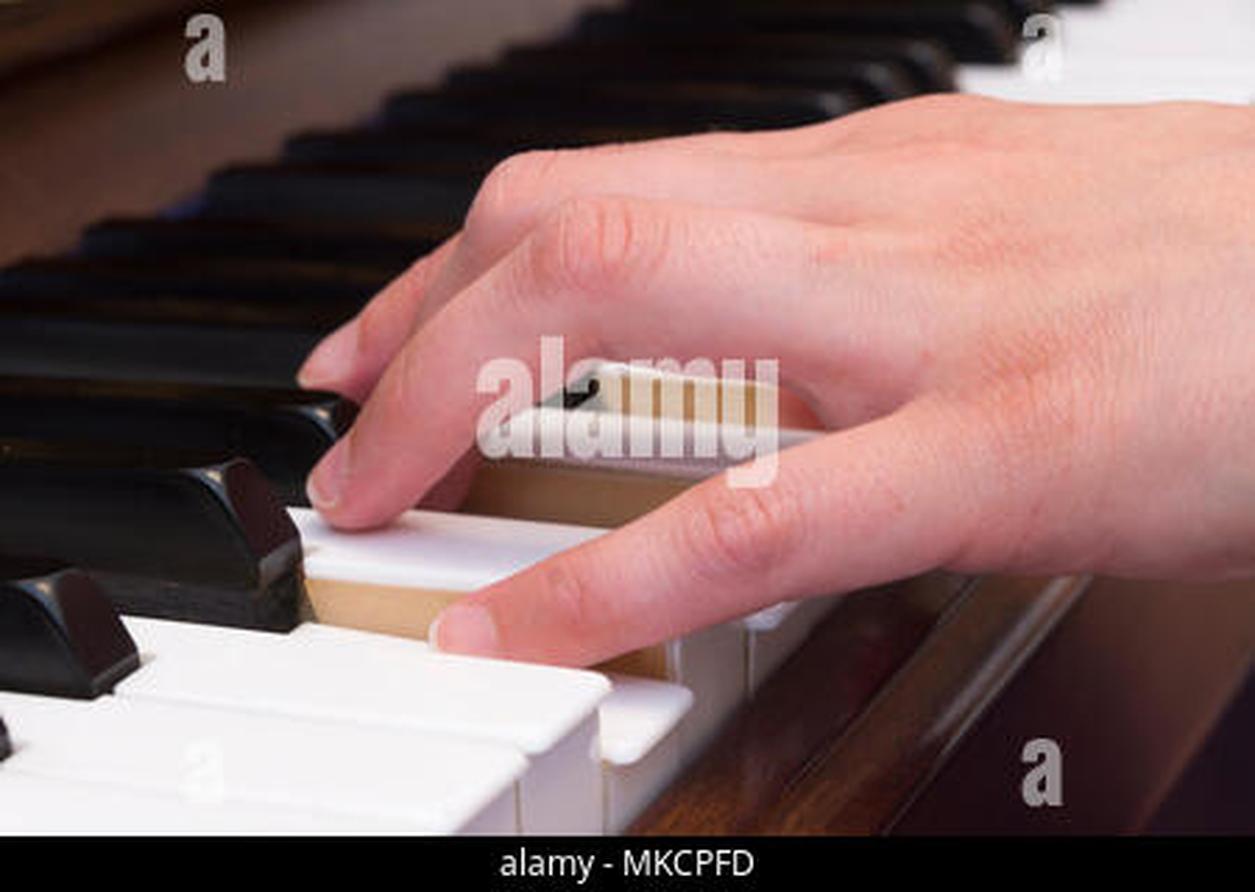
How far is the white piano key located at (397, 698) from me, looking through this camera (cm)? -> 27.7 centimeters.
